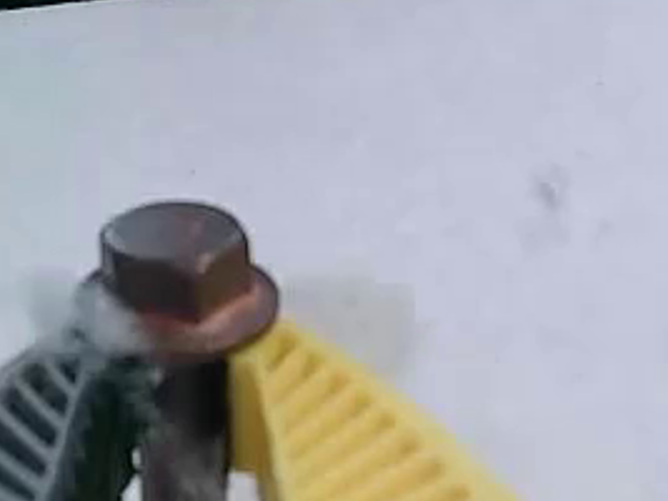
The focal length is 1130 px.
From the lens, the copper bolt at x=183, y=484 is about 125 mm away.
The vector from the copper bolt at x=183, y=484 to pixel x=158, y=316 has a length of 19 mm.
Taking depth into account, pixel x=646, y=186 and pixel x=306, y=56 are 124 mm apart.
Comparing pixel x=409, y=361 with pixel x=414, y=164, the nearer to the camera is pixel x=409, y=361.
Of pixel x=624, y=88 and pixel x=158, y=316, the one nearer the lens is pixel x=158, y=316.
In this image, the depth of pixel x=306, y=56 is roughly 396 mm.
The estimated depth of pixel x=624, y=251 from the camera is 323 mm.
